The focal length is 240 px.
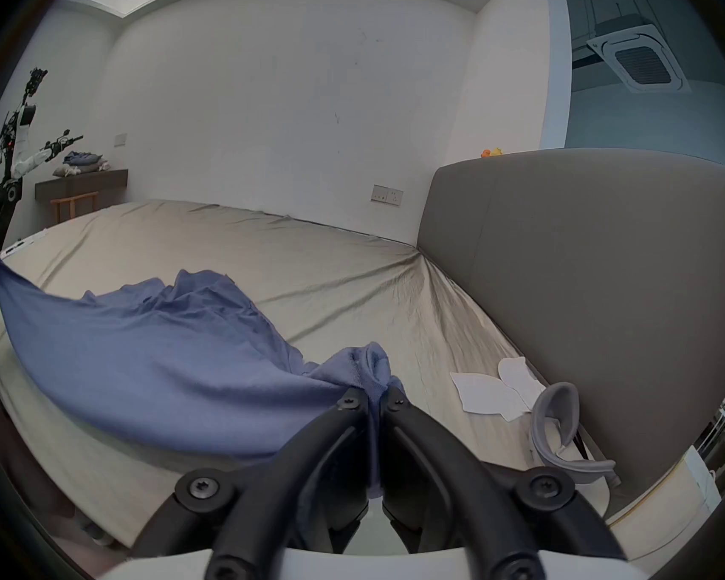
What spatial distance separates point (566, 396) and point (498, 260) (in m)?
0.42

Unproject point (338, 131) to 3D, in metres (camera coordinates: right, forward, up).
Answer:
(-0.146, 1.190, 0.903)

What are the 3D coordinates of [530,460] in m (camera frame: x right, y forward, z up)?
(0.226, 0.221, -0.236)

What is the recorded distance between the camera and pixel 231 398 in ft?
0.71

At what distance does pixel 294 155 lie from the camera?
123.1cm

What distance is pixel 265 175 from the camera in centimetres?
126.6

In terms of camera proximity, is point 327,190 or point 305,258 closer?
point 305,258

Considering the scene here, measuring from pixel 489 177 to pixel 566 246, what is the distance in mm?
427

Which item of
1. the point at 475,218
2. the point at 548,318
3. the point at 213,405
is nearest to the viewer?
the point at 213,405

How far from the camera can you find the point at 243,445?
0.18 m

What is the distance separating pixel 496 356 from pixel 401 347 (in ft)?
0.71

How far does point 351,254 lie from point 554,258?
697 millimetres

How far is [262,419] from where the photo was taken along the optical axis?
0.679ft

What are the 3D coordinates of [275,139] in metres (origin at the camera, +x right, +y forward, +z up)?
(-0.518, 1.182, 0.878)

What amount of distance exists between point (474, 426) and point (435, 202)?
1.13 m

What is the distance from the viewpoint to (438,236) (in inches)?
42.49

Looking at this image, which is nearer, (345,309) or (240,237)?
(345,309)

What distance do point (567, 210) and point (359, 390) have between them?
538 mm

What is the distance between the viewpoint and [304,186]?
4.299 ft

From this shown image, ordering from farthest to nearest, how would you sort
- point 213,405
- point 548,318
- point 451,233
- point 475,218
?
point 451,233 > point 475,218 > point 548,318 > point 213,405

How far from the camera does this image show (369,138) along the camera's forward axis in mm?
1215

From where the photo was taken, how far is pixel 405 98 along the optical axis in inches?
43.82

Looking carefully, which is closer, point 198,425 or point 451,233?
point 198,425
